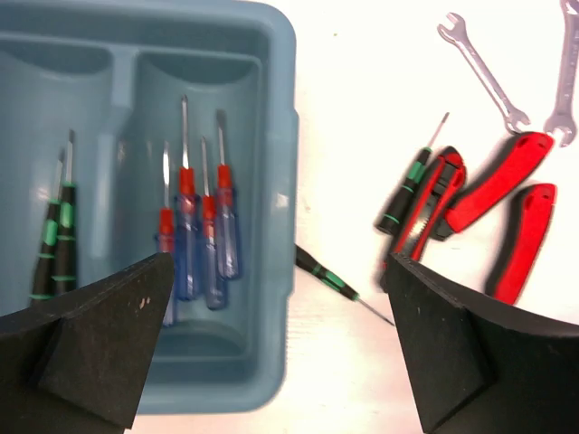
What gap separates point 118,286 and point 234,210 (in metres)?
0.210

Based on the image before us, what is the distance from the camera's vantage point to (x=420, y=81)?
36.6cm

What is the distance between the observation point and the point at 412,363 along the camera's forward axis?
0.119 metres

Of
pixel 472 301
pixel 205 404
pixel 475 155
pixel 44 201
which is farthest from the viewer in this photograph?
pixel 475 155

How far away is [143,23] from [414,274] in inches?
10.44

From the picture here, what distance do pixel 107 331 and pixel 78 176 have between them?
26.6cm

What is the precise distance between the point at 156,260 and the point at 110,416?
54 mm

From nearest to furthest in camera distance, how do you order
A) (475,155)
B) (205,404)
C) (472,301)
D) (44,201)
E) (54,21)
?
(472,301) → (205,404) → (54,21) → (44,201) → (475,155)

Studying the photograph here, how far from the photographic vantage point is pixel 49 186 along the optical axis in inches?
12.17

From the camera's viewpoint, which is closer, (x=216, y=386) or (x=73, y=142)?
(x=216, y=386)

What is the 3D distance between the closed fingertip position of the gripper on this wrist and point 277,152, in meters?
0.123

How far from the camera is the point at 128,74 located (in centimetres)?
28.3

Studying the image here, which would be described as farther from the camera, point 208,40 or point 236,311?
point 236,311

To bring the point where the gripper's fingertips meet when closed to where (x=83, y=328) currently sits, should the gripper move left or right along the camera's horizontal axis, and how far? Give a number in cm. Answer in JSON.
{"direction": "left", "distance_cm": 4.6}

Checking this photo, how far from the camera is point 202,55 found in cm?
28.9

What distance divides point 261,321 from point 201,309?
9.3 centimetres

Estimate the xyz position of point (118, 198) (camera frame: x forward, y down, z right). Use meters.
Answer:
(0.261, -0.017, -0.129)

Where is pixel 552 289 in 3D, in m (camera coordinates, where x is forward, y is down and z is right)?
(0.370, 0.072, 0.276)

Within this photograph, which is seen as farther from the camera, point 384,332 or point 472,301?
point 384,332

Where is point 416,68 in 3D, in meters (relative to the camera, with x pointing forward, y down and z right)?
(0.367, -0.161, 0.130)

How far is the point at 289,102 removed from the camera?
257 mm

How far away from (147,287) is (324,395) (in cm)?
27.0

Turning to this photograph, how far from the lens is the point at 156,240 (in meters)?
0.307

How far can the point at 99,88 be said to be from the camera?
0.315 m

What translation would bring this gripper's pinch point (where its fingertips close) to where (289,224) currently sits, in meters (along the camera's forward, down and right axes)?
(0.102, -0.014, 0.004)

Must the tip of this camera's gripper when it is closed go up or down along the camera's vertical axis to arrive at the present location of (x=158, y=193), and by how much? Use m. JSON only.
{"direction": "up", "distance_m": 0.042}

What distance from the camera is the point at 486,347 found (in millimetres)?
73
